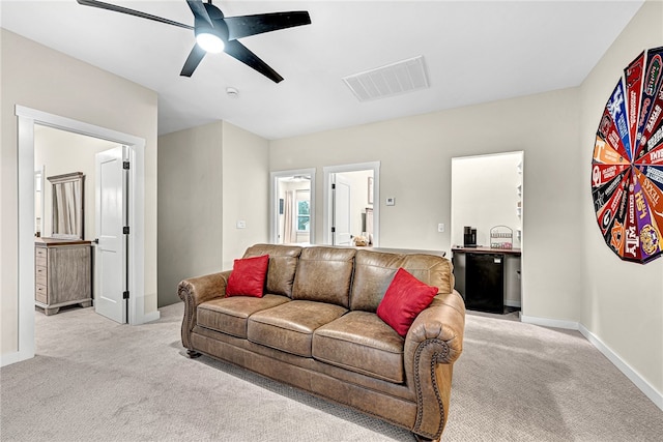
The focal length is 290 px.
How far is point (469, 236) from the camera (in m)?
4.37
